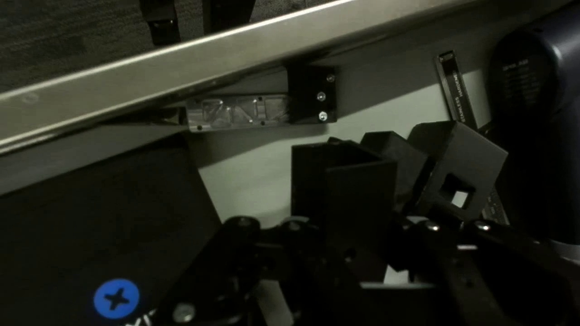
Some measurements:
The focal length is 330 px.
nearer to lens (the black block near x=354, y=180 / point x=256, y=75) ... The black block near x=354, y=180
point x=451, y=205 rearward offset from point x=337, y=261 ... 11 centimetres
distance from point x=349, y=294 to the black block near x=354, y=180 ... 6 centimetres
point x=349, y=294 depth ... 8 centimetres
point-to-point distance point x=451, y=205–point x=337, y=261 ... 14 centimetres
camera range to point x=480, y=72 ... 25 centimetres
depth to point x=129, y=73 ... 13 centimetres
